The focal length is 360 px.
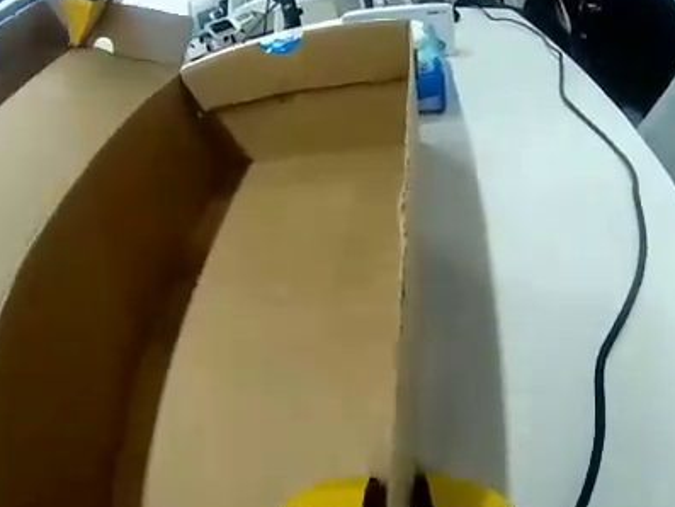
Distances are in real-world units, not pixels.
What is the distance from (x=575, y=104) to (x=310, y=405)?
31.3 cm

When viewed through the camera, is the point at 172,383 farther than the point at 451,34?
No

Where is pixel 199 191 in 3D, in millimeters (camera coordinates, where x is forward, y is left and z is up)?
(231, 94, 45)

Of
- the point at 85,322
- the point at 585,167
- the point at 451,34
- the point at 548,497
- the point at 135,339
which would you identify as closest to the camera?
the point at 548,497

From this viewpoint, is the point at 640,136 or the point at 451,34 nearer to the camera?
the point at 640,136

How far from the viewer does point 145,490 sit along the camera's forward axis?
12.3 centimetres

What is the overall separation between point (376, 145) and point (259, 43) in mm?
105

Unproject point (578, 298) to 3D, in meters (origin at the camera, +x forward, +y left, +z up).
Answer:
(0.136, -0.109, -0.017)

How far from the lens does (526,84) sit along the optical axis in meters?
0.280

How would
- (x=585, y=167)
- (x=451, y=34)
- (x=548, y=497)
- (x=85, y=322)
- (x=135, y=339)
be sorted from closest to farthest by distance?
(x=548, y=497) → (x=85, y=322) → (x=135, y=339) → (x=585, y=167) → (x=451, y=34)

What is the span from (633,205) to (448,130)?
5.41 inches

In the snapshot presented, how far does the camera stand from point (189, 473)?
0.126m

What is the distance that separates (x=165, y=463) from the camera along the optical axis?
5.13 inches

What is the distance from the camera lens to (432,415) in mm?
121

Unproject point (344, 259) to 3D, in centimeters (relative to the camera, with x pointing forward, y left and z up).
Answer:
(17.9, -0.3, -0.3)

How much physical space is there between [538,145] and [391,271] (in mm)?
147

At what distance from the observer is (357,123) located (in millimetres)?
226

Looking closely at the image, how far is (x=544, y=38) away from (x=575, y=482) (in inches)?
20.58

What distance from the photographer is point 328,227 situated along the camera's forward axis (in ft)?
0.643

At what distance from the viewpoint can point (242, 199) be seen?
0.231 metres

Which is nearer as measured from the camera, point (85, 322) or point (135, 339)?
point (85, 322)

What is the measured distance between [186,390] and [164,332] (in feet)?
0.129

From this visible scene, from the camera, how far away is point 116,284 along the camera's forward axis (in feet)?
0.522
